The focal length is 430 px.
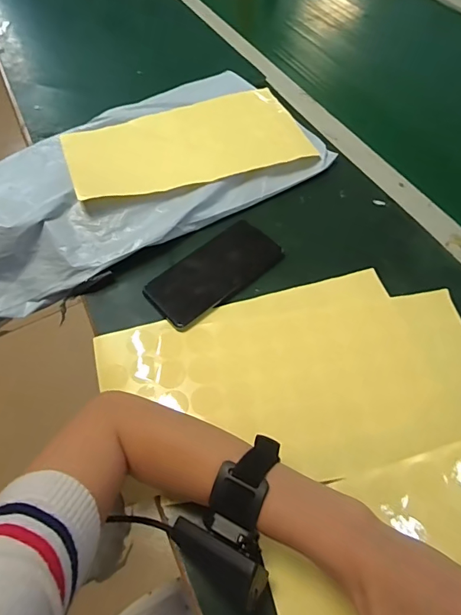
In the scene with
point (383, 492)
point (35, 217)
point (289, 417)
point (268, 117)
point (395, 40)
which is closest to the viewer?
point (383, 492)

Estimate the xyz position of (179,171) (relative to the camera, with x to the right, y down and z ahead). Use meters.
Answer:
(-0.064, -0.171, 0.528)

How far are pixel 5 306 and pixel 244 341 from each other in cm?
27.9

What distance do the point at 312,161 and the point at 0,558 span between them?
52.5 cm

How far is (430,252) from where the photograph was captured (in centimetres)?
50.5

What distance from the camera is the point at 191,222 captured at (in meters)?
0.521

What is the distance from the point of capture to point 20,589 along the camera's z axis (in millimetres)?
195

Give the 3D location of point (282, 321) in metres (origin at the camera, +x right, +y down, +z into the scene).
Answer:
(0.054, 0.015, 0.459)

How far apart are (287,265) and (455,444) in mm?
239

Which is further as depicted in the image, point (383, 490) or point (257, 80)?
point (257, 80)

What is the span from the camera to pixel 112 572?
103.5 cm

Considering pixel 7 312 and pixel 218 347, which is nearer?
pixel 218 347

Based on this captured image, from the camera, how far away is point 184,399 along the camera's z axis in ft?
1.361

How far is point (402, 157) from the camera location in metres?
0.747

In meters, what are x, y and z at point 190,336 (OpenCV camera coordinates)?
(-0.042, 0.030, 0.452)

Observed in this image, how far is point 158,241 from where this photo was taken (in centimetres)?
50.3

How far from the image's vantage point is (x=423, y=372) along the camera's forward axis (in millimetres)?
416

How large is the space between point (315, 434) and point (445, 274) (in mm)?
238

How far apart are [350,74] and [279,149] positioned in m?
0.373

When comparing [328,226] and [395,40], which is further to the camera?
[395,40]

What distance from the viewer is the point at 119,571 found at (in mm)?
1042

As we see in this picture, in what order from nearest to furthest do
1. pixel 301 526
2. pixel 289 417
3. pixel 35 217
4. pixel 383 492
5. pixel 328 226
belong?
pixel 301 526
pixel 383 492
pixel 289 417
pixel 35 217
pixel 328 226

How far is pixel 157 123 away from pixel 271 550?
521 mm
